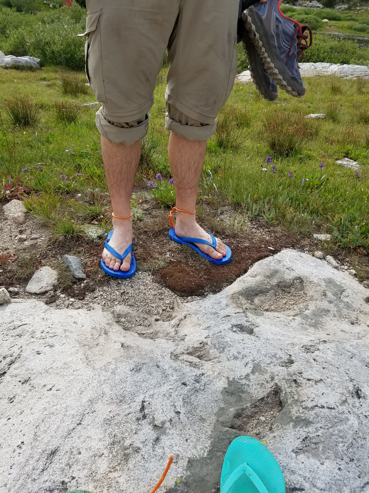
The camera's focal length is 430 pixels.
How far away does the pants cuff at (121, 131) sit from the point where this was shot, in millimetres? Somewhere near 1311 mm.
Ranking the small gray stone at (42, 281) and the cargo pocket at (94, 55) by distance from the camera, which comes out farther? My answer is the small gray stone.
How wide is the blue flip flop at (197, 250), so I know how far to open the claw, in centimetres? The blue flip flop at (197, 250): about 9 cm.
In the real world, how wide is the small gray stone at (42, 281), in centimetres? About 8 cm, judging by the image.
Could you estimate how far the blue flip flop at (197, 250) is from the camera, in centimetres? The camera is 157 cm from the blue flip flop at (197, 250).
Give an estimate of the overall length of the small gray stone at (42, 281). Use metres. That's around 0.11 m.
